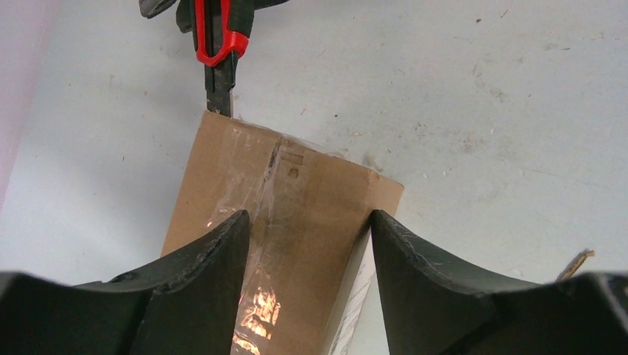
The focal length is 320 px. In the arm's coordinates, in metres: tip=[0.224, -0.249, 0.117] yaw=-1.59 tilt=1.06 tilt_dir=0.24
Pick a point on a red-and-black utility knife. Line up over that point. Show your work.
Red-and-black utility knife: at (216, 18)
Spot straight below the gripper: (311, 216)
Offset right in the picture: about -0.053 m
Offset up in the picture: about 0.109 m
Picture right, in the arm's axes = (cos(yaw), sin(yaw)) = (cos(-1.59), sin(-1.59)) = (-0.019, -1.000)
Picture up, in the arm's axes = (-sin(yaw), cos(yaw)) = (1.000, -0.019)
Move = offset right * picture right + offset up * picture up = -0.053 * (-0.019, -1.000) + 0.109 * (1.000, -0.019) = (0.110, 0.051) m
Target = tip + move = (0.224, -0.249) + (0.110, 0.051) = (0.334, -0.198) m
Distance to move = sqrt(0.110^2 + 0.051^2) = 0.121 m
Lined up before the move (within 0.02 m)? 0.121 >= 0.02, so no
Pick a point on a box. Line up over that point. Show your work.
Box: at (308, 194)
Spot straight below the gripper: (311, 216)
Offset right in the picture: about 0.002 m
Offset up in the picture: about 0.010 m
Picture right, in the arm's axes = (cos(yaw), sin(yaw)) = (cos(-1.59), sin(-1.59)) = (-0.019, -1.000)
Picture up, in the arm's axes = (-sin(yaw), cos(yaw)) = (1.000, -0.019)
Move = offset right * picture right + offset up * picture up = 0.002 * (-0.019, -1.000) + 0.010 * (1.000, -0.019) = (0.010, -0.002) m
Target = tip + move = (0.224, -0.249) + (0.010, -0.002) = (0.234, -0.251) m
Distance to move = sqrt(0.010^2 + (-0.002)^2) = 0.010 m
Lined up before the move (within 0.02 m)? 0.010 < 0.02, so yes
